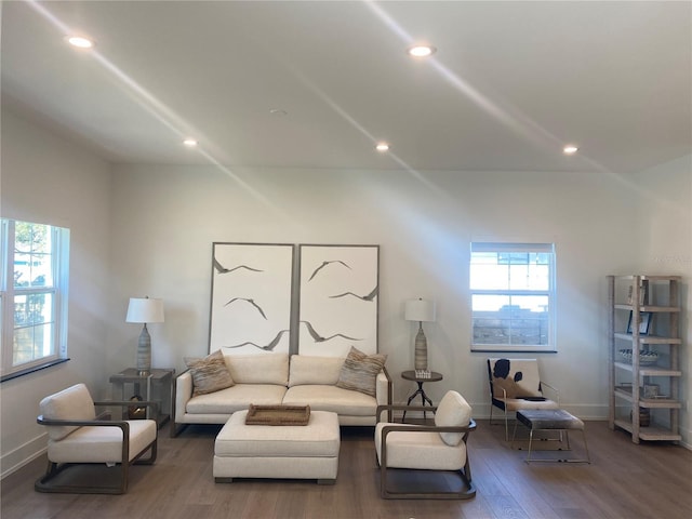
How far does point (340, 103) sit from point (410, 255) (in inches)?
104

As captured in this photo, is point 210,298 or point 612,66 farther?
point 210,298

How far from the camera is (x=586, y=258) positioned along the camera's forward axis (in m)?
5.69

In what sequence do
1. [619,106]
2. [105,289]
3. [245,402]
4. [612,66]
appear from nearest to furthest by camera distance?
[612,66] → [619,106] → [245,402] → [105,289]

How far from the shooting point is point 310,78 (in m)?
2.96

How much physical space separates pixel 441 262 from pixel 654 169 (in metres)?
2.61

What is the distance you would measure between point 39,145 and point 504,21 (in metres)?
3.98

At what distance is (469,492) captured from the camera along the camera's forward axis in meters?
3.56

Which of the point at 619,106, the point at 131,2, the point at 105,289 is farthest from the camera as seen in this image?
the point at 105,289

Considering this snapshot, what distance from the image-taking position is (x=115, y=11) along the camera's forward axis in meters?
2.25

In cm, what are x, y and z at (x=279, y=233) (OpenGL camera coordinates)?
(-80, 32, -562)

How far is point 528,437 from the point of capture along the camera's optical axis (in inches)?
197

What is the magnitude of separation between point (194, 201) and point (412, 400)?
355 cm

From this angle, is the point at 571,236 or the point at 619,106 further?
the point at 571,236

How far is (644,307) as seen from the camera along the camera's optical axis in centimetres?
479

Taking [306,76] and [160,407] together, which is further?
[160,407]

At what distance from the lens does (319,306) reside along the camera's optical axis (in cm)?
551

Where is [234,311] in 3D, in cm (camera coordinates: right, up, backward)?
(-132, -62, -550)

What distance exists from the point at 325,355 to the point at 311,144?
240 cm

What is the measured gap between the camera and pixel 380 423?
416 centimetres

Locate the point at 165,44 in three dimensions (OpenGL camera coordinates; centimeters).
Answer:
(-99, 118, -256)

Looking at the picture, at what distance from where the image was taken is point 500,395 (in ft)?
17.0

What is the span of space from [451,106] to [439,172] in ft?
7.47
